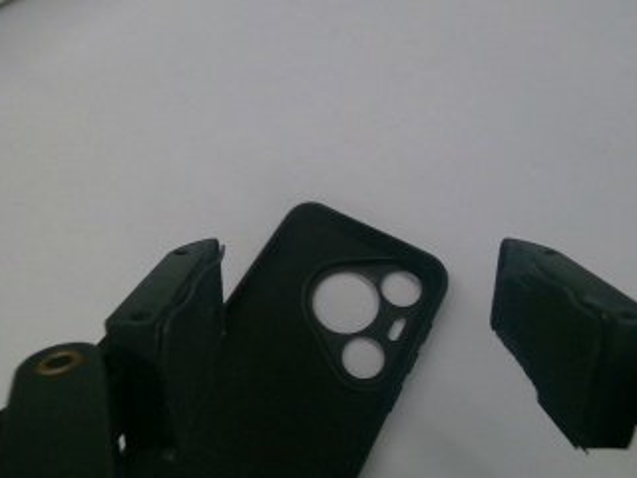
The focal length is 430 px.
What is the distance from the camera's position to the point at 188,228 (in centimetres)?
21.0

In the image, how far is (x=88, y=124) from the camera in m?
0.244

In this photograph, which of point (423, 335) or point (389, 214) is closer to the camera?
point (423, 335)

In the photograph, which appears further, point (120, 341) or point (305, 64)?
point (305, 64)

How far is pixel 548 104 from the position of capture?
244 mm

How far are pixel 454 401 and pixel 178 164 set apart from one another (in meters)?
0.175

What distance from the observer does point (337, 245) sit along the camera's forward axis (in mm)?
200

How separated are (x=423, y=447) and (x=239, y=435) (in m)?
0.069

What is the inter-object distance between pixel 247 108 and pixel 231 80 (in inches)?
1.02

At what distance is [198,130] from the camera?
0.240m

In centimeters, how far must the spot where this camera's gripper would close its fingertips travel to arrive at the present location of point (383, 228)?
9.8

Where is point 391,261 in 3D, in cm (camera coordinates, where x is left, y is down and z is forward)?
(-3.3, 1.0, 19.6)

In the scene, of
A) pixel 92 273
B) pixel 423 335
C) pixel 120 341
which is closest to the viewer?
pixel 120 341

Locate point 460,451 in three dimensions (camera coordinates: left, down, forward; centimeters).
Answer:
(-5.3, 7.9, 16.0)

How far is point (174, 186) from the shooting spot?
22.2 cm

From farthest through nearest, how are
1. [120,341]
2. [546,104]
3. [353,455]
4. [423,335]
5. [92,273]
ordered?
1. [546,104]
2. [92,273]
3. [423,335]
4. [353,455]
5. [120,341]

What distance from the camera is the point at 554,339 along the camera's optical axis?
80 millimetres

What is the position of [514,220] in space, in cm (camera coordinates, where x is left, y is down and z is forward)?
(-9.5, -0.9, 20.8)

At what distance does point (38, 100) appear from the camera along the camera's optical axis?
0.833 ft

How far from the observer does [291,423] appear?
0.163 meters

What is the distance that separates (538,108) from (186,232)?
0.667 feet

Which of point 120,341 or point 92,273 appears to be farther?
point 92,273

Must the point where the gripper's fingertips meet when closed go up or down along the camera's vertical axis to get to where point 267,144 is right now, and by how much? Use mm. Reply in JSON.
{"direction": "up", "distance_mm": 58}

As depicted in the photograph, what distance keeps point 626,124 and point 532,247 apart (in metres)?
0.198

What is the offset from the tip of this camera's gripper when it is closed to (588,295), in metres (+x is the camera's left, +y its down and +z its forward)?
(-0.037, 0.003, -0.038)

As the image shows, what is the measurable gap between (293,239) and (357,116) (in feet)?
0.284

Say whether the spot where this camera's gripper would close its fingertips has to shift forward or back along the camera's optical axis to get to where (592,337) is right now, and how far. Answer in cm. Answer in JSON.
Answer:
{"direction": "back", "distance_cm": 4.2}
